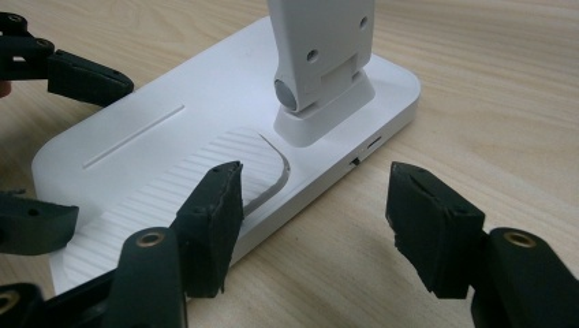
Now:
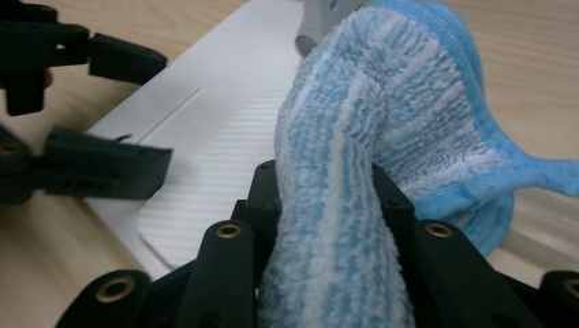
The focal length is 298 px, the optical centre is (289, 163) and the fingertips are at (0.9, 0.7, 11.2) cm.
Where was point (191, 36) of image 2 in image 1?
[196, 50]
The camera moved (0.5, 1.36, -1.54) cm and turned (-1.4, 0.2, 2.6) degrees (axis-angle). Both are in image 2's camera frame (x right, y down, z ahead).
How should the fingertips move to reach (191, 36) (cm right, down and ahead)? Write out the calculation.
Match in image 1: (196, 50)
Lens distortion: small
With the camera's turn undone = (196, 50) rotated by (1.4, -0.2, -2.6) degrees = (189, 46)
Parallax in y = 46 - 36 = 10 px
Pixels from centre = 46 - 163 = -117 px
Depth = (focal length * move down - pixels from centre * move ahead) / parallax = (298 * 1.36 - (-117) * (-1.54)) / 10 = (405.28 - 180.18) / 10 = 225.1 / 10 = 22.5 cm
Right of the camera = (x - centre x) * depth / focal length = (191 - 289) * 22.5 / 298 = -7.4 cm
Down from the camera = (y - centre y) * depth / focal length = (36 - 163) * 22.5 / 298 = -9.6 cm
Offset = (right, down, depth) - fingertips = (-7.4, -9.6, 22.5) - (0.9, 0.7, 11.2) = (-8.3, -10.3, 11.3) cm
Between the fingers? no
